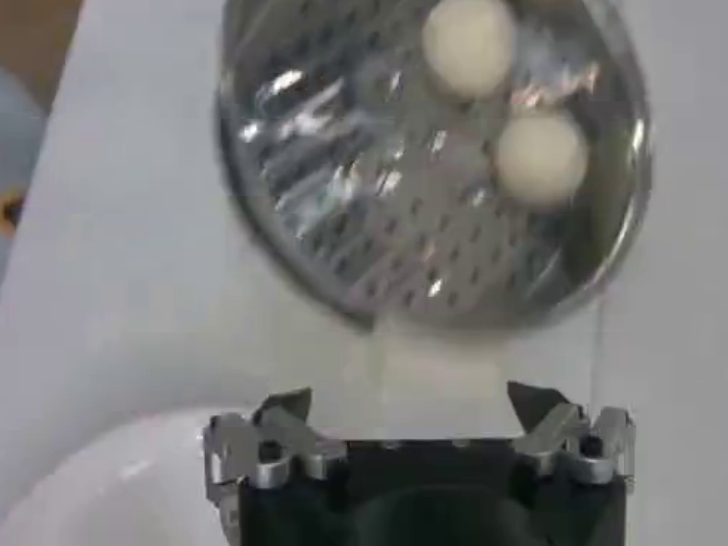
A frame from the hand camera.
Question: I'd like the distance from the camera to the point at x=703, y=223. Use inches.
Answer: 19.4 in.

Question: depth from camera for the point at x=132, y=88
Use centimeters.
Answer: 46.1 cm.

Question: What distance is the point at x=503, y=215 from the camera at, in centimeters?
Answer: 38.7 cm.

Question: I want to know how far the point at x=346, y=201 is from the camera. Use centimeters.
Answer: 34.8 cm.

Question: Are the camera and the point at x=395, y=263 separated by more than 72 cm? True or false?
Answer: False.

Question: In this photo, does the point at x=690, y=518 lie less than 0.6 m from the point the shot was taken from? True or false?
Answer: True.

